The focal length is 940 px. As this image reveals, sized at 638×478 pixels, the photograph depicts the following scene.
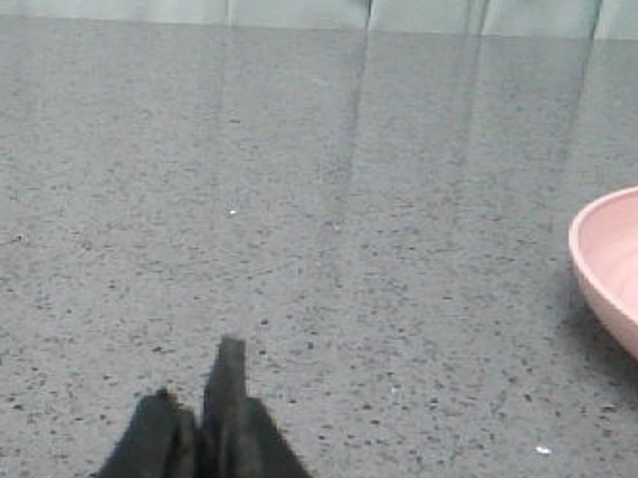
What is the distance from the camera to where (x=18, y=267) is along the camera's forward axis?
33.4cm

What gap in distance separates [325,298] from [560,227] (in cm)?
13.3

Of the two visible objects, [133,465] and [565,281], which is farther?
[565,281]

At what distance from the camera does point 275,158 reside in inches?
18.50

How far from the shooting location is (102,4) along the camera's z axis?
2.409ft

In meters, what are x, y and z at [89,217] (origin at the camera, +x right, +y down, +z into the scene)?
(-0.095, -0.009, 0.381)

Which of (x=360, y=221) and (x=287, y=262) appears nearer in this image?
(x=287, y=262)

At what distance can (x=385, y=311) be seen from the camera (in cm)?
33.2

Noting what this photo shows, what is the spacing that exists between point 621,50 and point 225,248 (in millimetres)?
512

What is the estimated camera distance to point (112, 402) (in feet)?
0.865

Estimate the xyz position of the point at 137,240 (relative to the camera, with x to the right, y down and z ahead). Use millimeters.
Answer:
(-71, 1, 365)

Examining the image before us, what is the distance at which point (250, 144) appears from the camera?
0.485 meters

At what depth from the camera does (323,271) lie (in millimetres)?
356

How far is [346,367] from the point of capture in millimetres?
295

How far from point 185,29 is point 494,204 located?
370 millimetres

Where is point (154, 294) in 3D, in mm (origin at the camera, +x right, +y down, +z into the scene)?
(-58, 20, 326)

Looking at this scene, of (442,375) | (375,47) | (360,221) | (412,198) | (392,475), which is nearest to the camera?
(392,475)

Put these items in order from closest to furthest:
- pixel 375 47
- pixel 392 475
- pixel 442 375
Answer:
pixel 392 475 < pixel 442 375 < pixel 375 47

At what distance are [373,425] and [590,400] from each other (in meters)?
0.070

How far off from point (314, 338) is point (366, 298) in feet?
0.124

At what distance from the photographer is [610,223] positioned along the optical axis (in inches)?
14.78

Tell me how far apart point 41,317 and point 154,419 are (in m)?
0.204

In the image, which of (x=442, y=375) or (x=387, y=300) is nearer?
(x=442, y=375)
